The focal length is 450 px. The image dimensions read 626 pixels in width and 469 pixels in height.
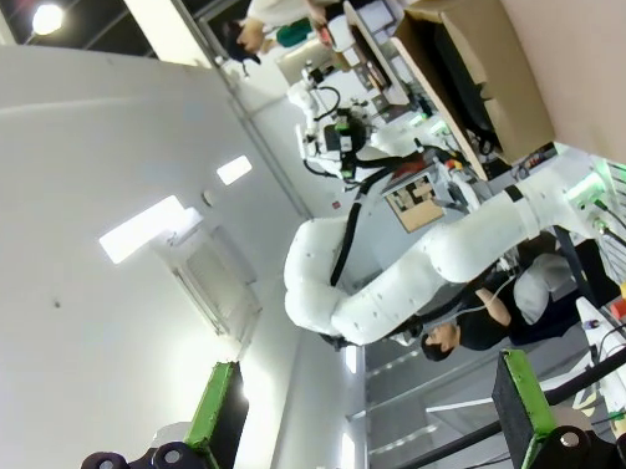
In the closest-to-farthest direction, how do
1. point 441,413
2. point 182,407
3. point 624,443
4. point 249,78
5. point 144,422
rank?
point 624,443
point 144,422
point 182,407
point 441,413
point 249,78

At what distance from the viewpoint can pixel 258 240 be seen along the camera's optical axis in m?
4.25

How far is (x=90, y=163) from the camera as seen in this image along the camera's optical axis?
2.48 metres

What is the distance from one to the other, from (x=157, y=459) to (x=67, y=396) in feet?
6.24

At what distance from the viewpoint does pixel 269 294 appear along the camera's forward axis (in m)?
3.89

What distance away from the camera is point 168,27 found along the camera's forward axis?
5116mm

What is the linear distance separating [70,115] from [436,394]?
3926mm

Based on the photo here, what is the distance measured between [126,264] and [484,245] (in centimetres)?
207.8

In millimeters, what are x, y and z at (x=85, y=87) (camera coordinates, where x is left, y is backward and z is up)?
(1576, -2747, 1015)

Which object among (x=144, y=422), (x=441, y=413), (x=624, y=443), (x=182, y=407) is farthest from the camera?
(x=441, y=413)

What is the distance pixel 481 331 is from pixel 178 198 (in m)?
2.36

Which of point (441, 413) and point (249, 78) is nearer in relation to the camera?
point (441, 413)

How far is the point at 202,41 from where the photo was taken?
5.29 metres

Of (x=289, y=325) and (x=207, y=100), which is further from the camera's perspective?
(x=207, y=100)

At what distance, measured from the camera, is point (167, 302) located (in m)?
2.54

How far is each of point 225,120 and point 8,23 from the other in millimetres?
3524

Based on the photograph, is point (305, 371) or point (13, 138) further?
point (305, 371)

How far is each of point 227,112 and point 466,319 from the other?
3770mm

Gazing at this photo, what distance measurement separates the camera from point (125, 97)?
320.0cm

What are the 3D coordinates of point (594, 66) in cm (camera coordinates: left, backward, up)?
(-27.8, -37.1, 17.2)

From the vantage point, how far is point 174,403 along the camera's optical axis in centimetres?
216.1

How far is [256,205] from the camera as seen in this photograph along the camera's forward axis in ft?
15.35

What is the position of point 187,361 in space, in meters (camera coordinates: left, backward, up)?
(0.716, -2.426, -0.708)
